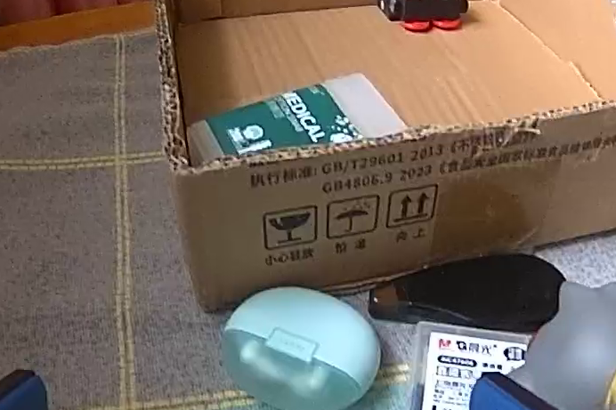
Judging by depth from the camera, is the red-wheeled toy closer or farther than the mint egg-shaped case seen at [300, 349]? farther
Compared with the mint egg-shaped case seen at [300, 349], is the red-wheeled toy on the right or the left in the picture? right
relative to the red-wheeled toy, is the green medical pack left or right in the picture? left
